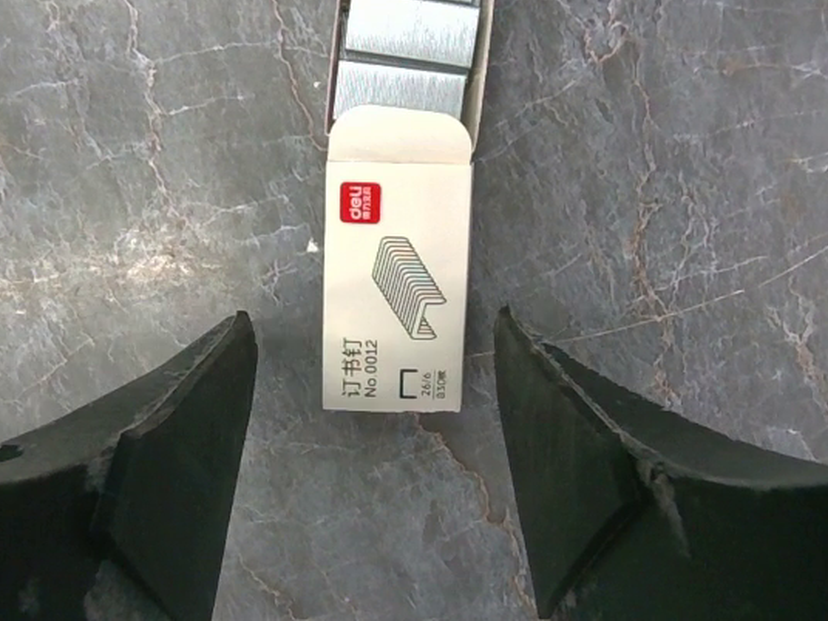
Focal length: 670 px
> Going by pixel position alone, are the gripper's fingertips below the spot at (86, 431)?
no
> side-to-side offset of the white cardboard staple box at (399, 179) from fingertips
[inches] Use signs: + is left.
-0.2
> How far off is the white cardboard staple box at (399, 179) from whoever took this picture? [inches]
5.4
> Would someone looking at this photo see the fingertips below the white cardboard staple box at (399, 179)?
yes
